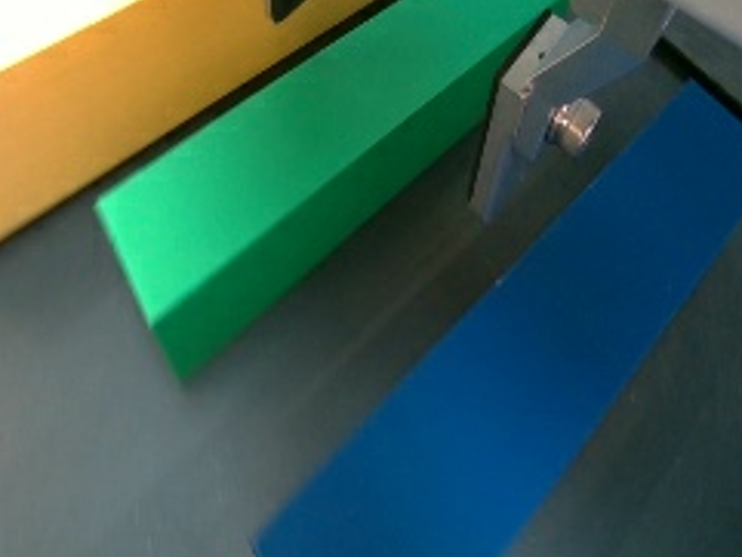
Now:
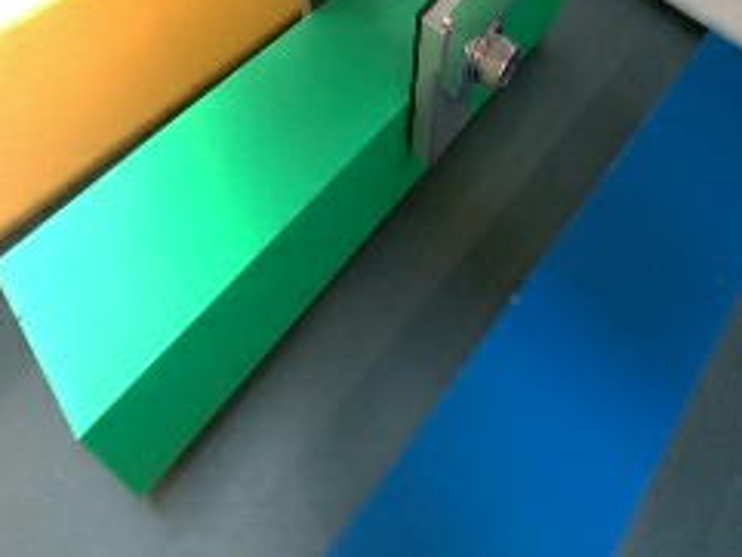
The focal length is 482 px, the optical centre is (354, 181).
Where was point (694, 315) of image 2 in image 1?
[643, 314]
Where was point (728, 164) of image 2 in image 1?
[688, 197]
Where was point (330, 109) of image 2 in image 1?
[359, 114]
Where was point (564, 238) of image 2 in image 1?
[543, 241]
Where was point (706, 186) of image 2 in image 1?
[667, 213]
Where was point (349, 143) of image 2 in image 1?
[373, 144]
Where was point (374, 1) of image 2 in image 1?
[401, 26]
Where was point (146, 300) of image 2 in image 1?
[207, 248]
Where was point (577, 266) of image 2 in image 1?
[551, 264]
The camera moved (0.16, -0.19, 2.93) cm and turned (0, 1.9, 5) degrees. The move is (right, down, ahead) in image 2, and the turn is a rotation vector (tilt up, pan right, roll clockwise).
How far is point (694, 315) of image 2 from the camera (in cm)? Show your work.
Match in image 1: (643, 314)
Lens distortion: small, but non-square pixels can throw off triangulation
Depth by eye ≈ 11.2 cm
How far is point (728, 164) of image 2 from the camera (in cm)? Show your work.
Match in image 1: (688, 197)
Lens distortion: small
Corrected for the turn = (688, 197) rotated by (0, -1.9, -5) degrees = (665, 169)
Shift in x = 665 - 728 = -63 px
Pixels from centre = 665 - 354 = 311 px
Depth = (focal length · move right - pixels from centre · move ahead) / shift = (482 · 0.16 - 311 · 2.93) / (-63) = (77.12 - 911.23) / (-63) = -834.11 / (-63) = 13.2 cm
